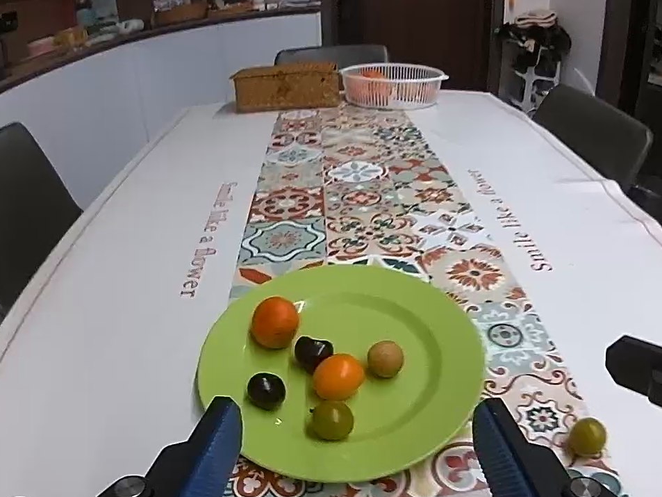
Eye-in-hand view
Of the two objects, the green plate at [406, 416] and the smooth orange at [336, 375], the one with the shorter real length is the smooth orange.
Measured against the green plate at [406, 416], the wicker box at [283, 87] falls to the left in the image.
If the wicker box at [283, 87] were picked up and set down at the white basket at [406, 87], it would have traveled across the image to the right.
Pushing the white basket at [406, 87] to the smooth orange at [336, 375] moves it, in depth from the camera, closer
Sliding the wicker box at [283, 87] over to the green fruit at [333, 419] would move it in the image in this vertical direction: down.
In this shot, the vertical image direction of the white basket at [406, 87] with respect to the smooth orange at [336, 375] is up.
